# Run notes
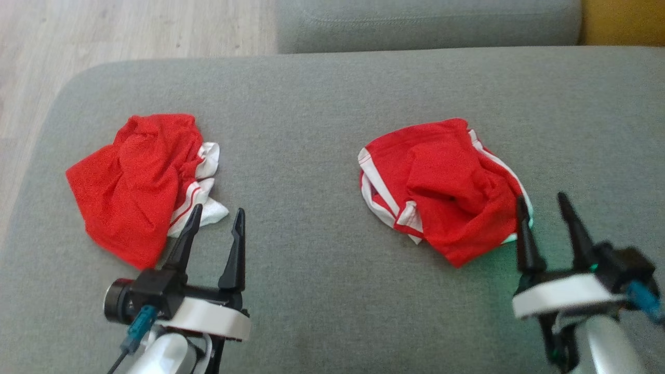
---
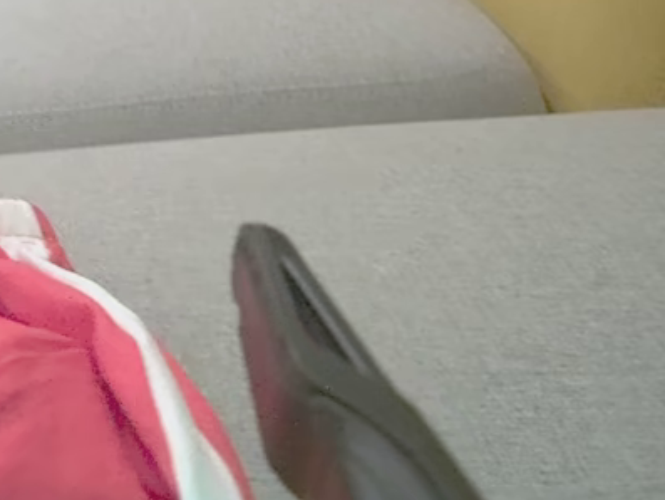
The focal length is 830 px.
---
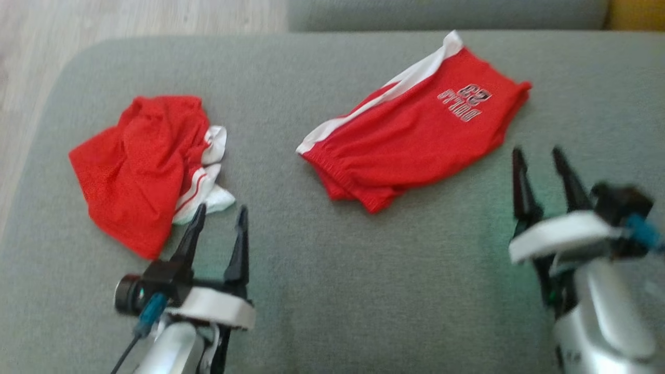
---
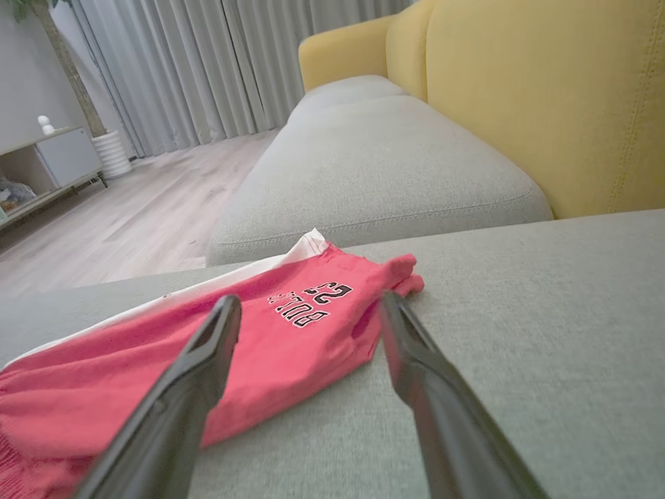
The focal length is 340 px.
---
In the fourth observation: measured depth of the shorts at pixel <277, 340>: 0.23 meters
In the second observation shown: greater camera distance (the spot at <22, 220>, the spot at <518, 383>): the spot at <518, 383>
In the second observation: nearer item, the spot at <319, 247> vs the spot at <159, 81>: the spot at <319, 247>
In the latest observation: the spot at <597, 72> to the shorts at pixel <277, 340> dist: 0.50 meters
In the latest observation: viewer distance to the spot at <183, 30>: 3.15 meters
